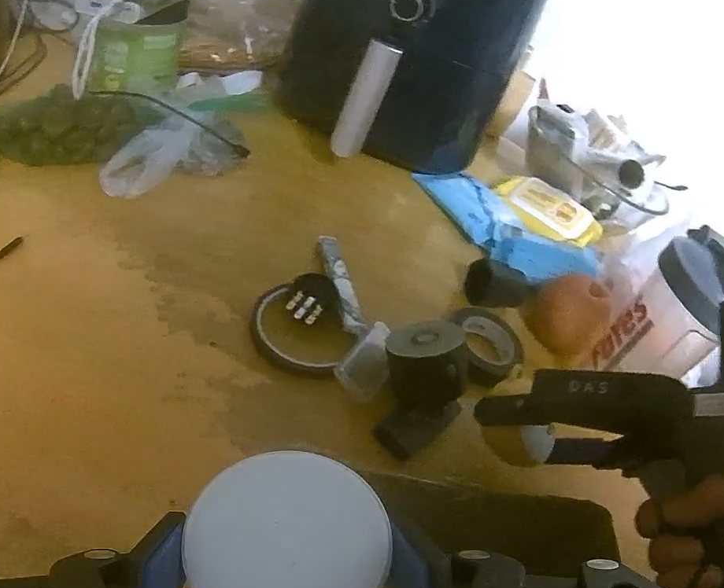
Prompt: Is the spot at (x=602, y=163) less than 30 cm away from where the picture was taken?
[A] No [B] Yes
Response: [A] No

Prompt: the spot at (x=245, y=565) further from lens than the spot at (x=127, y=435)
[A] No [B] Yes
Response: [A] No

Prompt: Tell me whether the spot at (x=388, y=446) is closer to the camera than the spot at (x=458, y=185).
[A] No [B] Yes
Response: [B] Yes

Prompt: How far from the camera would you say the spot at (x=607, y=246) is?
[A] 117.1 cm [B] 37.2 cm [C] 66.0 cm
Response: [C] 66.0 cm

Prompt: Need depth of the spot at (x=472, y=481) from the camera.
[A] 62.9 cm [B] 40.2 cm [C] 25.7 cm
Response: [B] 40.2 cm

